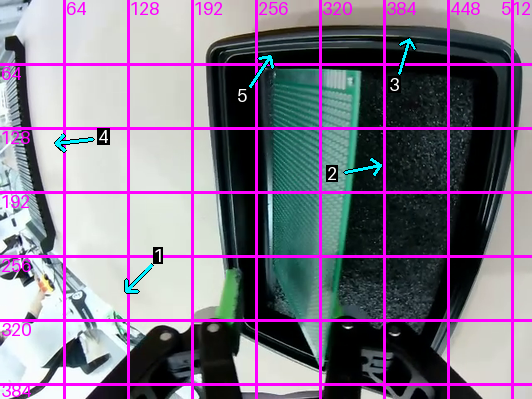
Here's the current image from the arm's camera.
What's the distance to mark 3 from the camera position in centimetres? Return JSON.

{"estimate_cm": 8.6}

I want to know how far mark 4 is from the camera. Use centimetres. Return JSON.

{"estimate_cm": 38.4}

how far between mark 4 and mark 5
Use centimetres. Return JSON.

{"estimate_cm": 42.1}

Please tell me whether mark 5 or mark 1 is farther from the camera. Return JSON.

{"estimate": "mark 1"}

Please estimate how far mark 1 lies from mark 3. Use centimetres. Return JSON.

{"estimate_cm": 44.3}

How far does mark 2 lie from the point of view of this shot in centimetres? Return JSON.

{"estimate_cm": 13.2}

